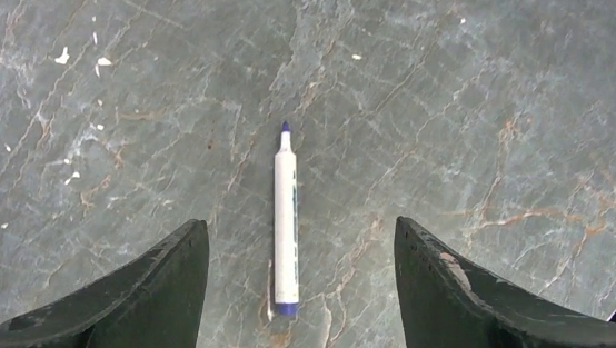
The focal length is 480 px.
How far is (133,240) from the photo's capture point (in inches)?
10.82

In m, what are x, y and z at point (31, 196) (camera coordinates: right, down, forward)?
(-0.159, 0.013, 0.275)

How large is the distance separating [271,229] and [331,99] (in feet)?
0.295

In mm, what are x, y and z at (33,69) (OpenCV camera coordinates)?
(-167, -64, 291)

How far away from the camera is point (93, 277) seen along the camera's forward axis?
0.881 feet

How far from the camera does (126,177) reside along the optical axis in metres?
0.282

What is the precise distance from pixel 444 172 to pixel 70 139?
227mm

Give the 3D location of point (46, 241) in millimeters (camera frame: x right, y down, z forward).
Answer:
(-148, 38, 270)

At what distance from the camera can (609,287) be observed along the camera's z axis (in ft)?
0.964

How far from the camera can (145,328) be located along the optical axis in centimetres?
8.8

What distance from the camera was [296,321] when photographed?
10.76 inches

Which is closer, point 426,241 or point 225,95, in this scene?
point 426,241

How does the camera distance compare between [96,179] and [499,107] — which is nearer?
[96,179]

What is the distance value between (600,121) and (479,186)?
3.89 inches

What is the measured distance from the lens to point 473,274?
99mm

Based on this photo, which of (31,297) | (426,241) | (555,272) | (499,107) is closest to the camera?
(426,241)

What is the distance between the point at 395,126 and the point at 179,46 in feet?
0.477

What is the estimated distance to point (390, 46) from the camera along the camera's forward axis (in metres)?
0.316

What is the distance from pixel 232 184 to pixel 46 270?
0.374ft

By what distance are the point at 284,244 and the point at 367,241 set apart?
0.050m

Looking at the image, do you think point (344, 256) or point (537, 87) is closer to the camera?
point (344, 256)

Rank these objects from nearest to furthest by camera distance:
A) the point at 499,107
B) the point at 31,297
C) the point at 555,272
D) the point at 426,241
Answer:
the point at 426,241
the point at 31,297
the point at 555,272
the point at 499,107

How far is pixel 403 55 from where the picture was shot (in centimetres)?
31.5
